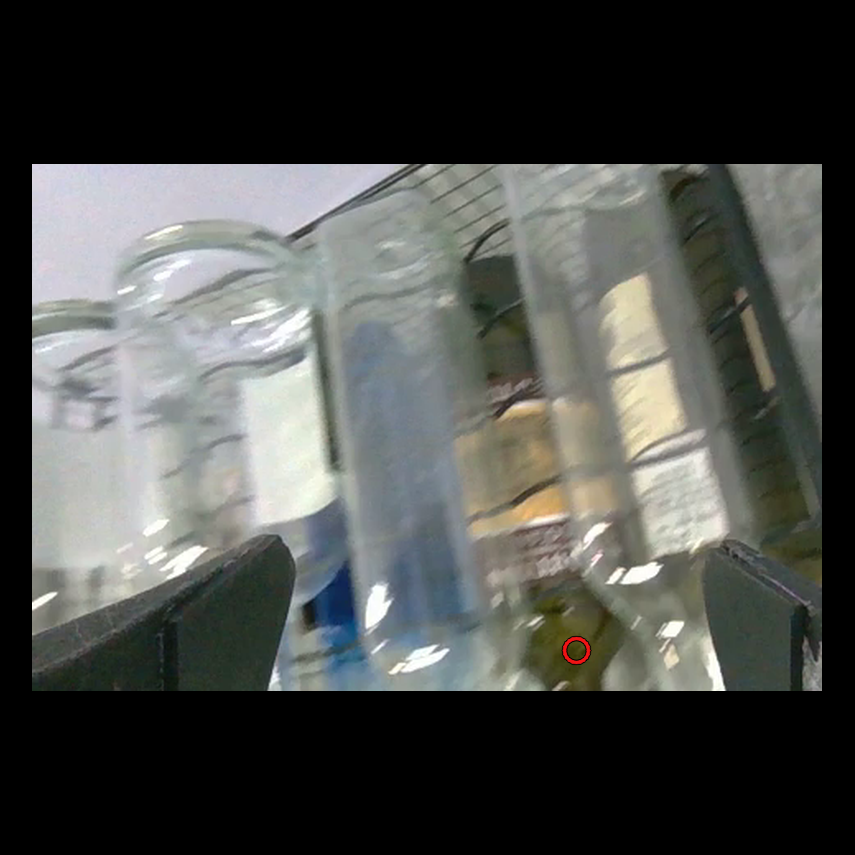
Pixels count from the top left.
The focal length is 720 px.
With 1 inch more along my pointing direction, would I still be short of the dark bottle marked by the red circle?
Yes.

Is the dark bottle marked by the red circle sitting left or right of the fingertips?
Right.

